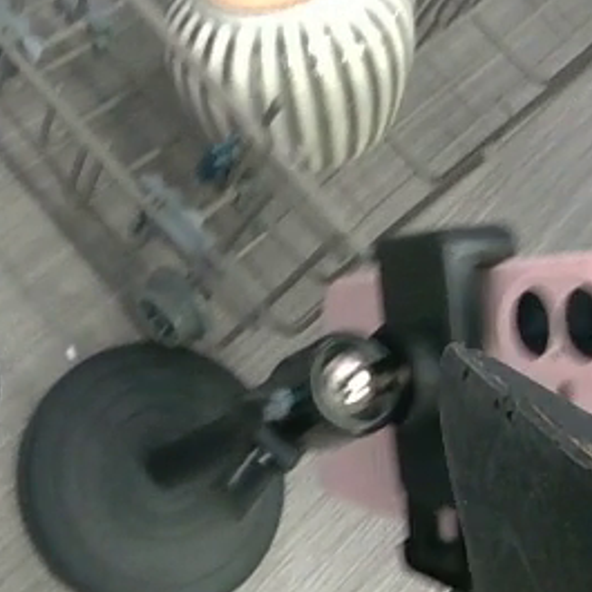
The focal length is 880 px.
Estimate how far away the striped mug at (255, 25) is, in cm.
33.8
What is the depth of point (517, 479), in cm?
10.9
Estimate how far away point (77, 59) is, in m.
0.430
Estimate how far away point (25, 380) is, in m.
0.364
